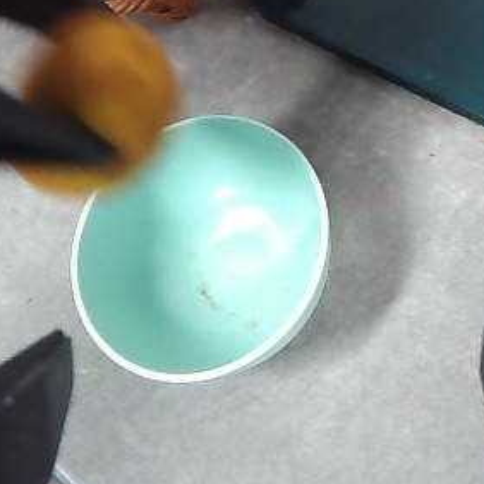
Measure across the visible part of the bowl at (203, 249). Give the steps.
Actual size ≈ 11.7 cm
Edge pixels: (103, 350), (308, 163)
Size in pixels = √((308 - 103)² + (350 - 163)²) = 277 px
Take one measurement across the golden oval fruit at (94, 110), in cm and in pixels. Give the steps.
Actual size ≈ 4.5 cm
Edge pixels: (26, 76), (158, 142)
Size in pixels = √((158 - 26)² + (142 - 76)²) = 148 px
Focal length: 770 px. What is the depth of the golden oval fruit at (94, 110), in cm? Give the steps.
Depth = focal length × actual size / size in pixels = 770 × 4.5 / 148 = 23.4 cm
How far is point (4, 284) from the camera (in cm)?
42.3
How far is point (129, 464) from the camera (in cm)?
36.4
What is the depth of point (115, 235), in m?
0.362
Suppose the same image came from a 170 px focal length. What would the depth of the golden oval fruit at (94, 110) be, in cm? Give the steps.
Depth = focal length × actual size / size in pixels = 170 × 4.5 / 148 = 5.2 cm
